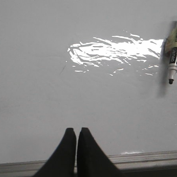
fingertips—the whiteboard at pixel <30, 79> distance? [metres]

Approx. 0.184 metres.

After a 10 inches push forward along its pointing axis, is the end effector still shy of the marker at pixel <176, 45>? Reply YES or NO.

NO.

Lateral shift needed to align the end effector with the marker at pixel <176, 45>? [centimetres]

14.6 centimetres to the right.

